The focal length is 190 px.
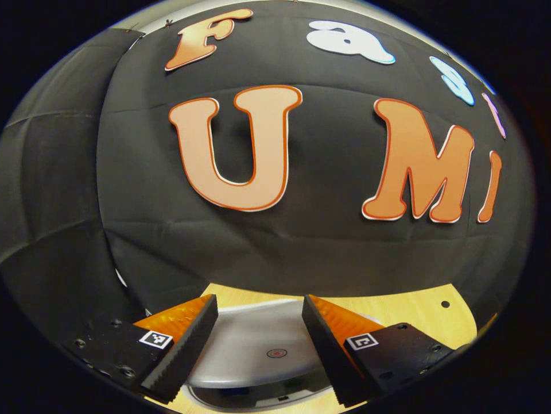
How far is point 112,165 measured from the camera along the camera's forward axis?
0.410 m

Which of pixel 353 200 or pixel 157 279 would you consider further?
pixel 157 279

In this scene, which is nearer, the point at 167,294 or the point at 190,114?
the point at 190,114

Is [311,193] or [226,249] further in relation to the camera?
[226,249]

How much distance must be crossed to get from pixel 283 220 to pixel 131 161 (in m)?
0.512

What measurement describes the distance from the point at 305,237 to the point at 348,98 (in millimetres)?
410

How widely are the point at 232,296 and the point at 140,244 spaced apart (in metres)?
0.404

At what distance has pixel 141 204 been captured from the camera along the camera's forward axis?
1.546 ft

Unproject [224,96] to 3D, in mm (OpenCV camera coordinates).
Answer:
(-120, -313, 368)

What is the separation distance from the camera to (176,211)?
1.641ft

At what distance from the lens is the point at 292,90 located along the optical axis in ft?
0.977

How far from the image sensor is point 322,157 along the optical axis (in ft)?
1.278

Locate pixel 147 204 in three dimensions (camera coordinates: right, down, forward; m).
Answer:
(-0.403, -0.009, 0.477)

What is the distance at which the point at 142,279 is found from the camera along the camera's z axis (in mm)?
544

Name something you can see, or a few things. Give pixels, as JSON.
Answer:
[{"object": "lid", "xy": [260, 350]}, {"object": "desk", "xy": [420, 316]}]

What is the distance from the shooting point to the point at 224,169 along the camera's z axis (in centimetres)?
44.4

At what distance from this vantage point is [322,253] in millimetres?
491

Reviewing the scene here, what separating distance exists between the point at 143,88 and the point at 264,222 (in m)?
0.642
